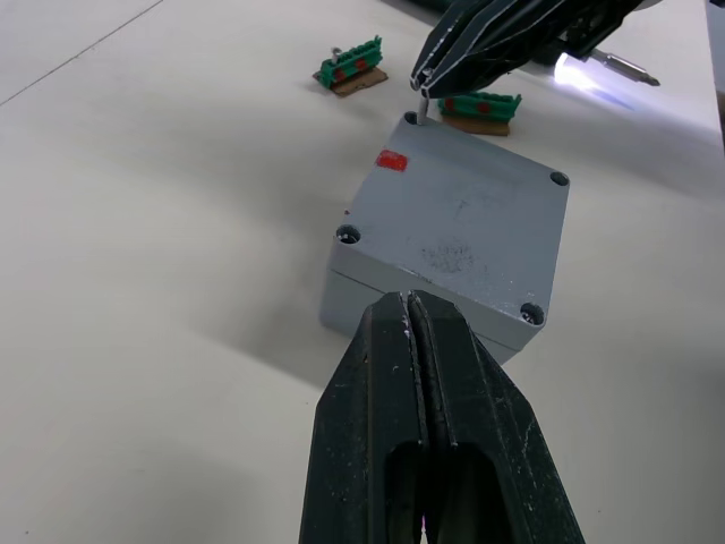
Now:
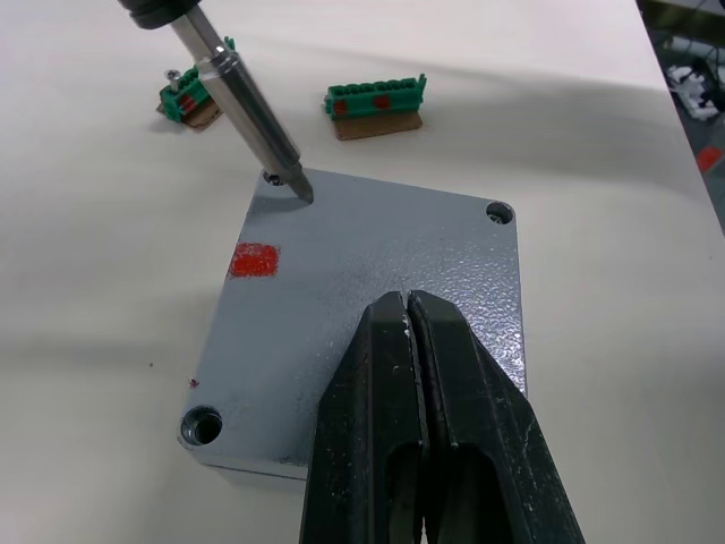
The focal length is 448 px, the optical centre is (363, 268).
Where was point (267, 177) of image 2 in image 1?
[408, 117]
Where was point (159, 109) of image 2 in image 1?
[315, 75]
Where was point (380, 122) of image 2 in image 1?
[477, 123]
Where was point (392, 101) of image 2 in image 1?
[491, 109]
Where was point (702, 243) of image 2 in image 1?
out of view
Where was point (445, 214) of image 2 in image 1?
[519, 177]
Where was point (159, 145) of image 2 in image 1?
[310, 100]
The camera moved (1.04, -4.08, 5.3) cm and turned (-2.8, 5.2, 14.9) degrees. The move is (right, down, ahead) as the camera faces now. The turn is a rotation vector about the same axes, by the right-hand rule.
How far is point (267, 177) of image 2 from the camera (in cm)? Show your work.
In image 1: (408, 117)
Lens distortion: small
Corrected for the turn = (408, 117) rotated by (2.8, -5.2, -14.9) degrees = (324, 91)
Disparity in y = 91 - 177 = -86 px
Pixels from centre = 91 - 268 = -177 px
Depth = (focal length * move down - pixels from centre * move ahead) / disparity = (448 * (-4.08) - (-177) * 5.3) / (-86) = (-1827.84 - (-938.1)) / (-86) = -889.74 / (-86) = 10.3 cm
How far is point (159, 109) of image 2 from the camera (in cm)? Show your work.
In image 1: (315, 75)
Lens distortion: small
Corrected for the turn = (315, 75) rotated by (2.8, -5.2, -14.9) degrees = (219, 70)
Disparity in x = 219 - 159 = 60 px
Pixels from centre = 219 - 363 = -144 px
Depth = (focal length * move right - pixels from centre * move ahead) / disparity = (448 * 1.04 - (-144) * 5.3) / 60 = (465.92 - (-763.2)) / 60 = 1229.12 / 60 = 20.5 cm
